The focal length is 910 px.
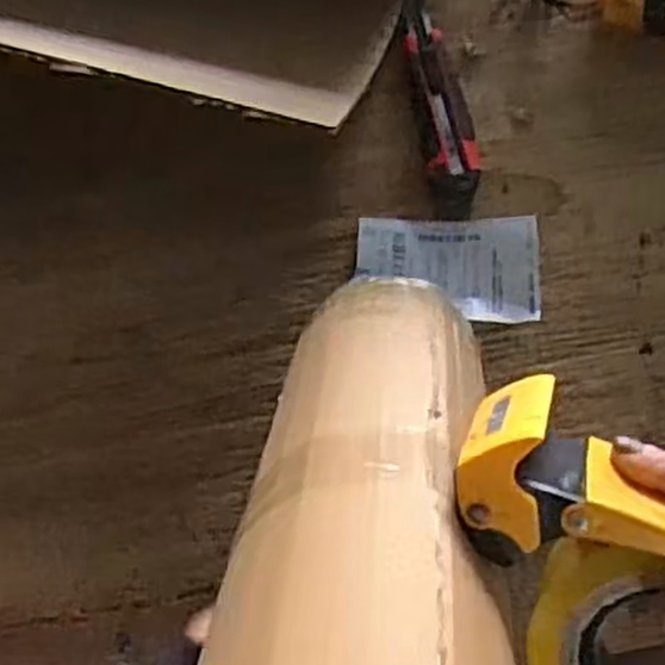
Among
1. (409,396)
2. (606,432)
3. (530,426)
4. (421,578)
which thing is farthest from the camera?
(606,432)

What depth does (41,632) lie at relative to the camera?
0.612 meters

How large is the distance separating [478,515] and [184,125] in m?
0.394

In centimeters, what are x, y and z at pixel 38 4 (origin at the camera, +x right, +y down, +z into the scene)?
(-25.2, -28.2, 78.2)

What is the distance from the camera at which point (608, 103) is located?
0.634 m

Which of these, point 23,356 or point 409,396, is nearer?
point 409,396

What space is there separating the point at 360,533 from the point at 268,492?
0.223 ft

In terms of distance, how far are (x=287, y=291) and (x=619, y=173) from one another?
249 mm

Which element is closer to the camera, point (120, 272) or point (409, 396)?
point (409, 396)

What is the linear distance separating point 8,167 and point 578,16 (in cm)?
42.7

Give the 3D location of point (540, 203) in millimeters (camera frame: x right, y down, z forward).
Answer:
(147, -91, 635)

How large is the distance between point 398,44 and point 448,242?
151mm

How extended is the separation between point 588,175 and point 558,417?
0.565 feet

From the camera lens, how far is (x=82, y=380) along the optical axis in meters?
0.636

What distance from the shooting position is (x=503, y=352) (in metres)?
0.633

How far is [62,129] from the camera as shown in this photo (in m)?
0.648

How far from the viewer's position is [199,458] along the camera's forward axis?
0.633 metres

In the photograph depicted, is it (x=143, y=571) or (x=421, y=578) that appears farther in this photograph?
(x=143, y=571)

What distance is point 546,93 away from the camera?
65.0 cm

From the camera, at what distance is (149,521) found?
2.045 feet

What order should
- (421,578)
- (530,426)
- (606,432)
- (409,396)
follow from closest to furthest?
1. (421,578)
2. (530,426)
3. (409,396)
4. (606,432)

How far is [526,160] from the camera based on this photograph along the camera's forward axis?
0.645 meters

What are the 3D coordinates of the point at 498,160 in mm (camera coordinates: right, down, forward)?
(120, -125, 650)
